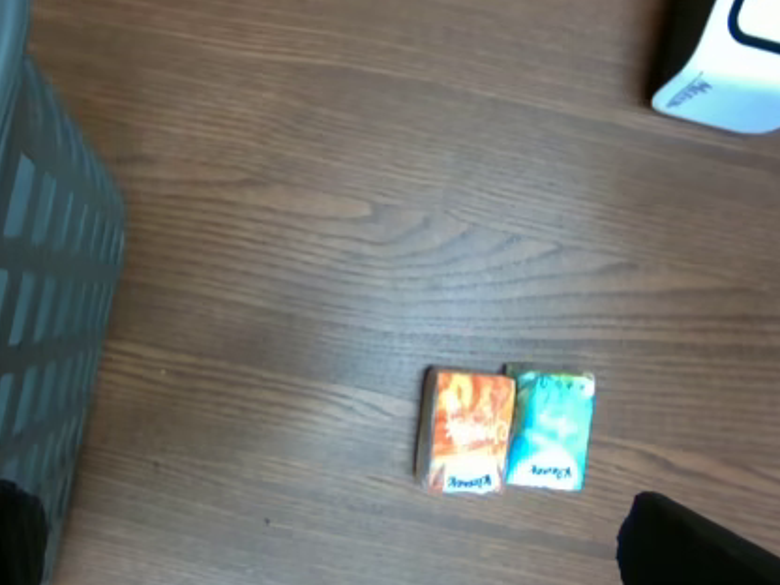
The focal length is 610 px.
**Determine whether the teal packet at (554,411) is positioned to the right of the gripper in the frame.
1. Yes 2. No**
1

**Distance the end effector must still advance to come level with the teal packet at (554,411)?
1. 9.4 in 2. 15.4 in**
1

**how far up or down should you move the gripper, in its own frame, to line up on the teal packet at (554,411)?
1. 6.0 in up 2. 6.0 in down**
2

